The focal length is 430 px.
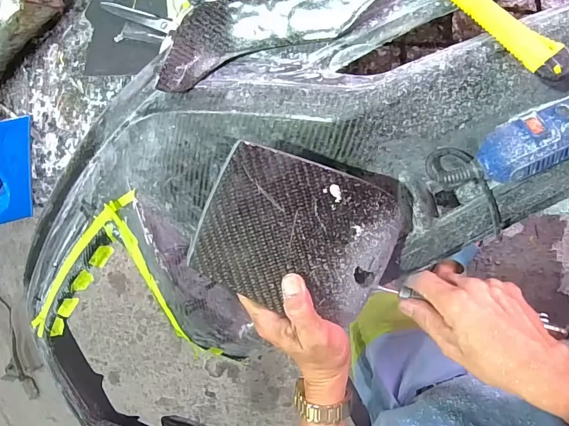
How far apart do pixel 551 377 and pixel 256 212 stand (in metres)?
0.25

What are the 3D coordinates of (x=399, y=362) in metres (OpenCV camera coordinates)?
(0.152, 0.201, 0.532)

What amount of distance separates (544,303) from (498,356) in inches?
49.67

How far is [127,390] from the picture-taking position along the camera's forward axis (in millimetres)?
1625

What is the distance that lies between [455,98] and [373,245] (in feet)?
0.45

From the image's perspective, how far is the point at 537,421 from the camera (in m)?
0.28

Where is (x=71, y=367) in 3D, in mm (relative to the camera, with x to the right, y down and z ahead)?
(-396, 258, 666)

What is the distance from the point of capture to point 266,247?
1.034 feet

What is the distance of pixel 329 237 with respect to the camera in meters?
0.32

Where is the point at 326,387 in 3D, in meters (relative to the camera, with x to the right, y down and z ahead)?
(0.033, 0.150, 0.344)

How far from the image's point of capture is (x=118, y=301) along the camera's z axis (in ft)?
5.07

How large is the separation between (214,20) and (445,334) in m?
0.34

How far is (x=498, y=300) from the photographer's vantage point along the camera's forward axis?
0.953ft

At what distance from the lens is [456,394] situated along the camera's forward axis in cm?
34.7

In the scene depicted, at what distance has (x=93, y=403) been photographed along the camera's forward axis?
0.69 meters

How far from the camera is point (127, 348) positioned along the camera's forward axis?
1.59 metres
